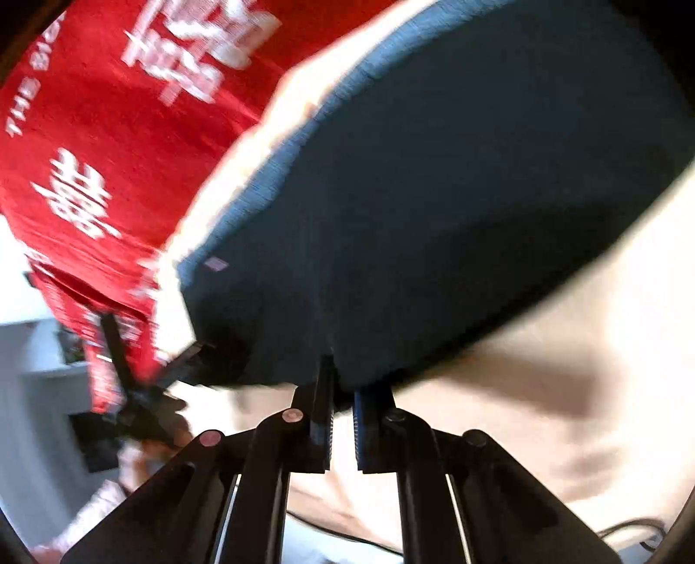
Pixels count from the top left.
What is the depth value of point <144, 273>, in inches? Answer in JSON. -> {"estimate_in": 21.4}
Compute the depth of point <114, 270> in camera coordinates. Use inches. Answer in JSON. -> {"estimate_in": 19.5}
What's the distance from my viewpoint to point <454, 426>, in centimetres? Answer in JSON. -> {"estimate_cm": 17.7}
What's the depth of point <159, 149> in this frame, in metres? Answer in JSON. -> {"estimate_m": 0.257}
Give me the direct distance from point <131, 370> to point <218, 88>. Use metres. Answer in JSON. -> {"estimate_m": 0.350}
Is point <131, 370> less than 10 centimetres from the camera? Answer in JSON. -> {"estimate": false}
